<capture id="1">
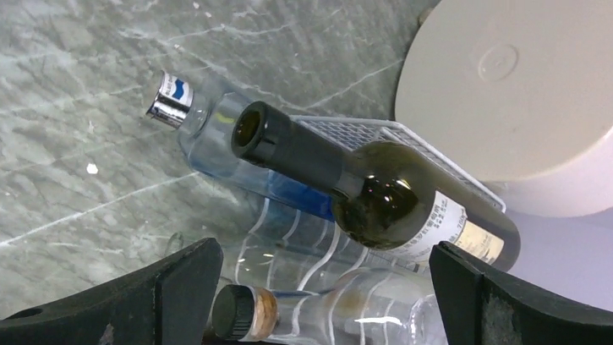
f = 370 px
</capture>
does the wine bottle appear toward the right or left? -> right
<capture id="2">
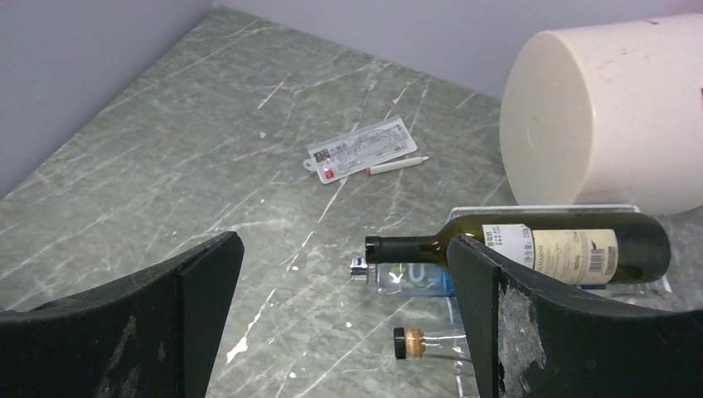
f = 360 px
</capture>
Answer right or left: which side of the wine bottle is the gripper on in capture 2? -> left
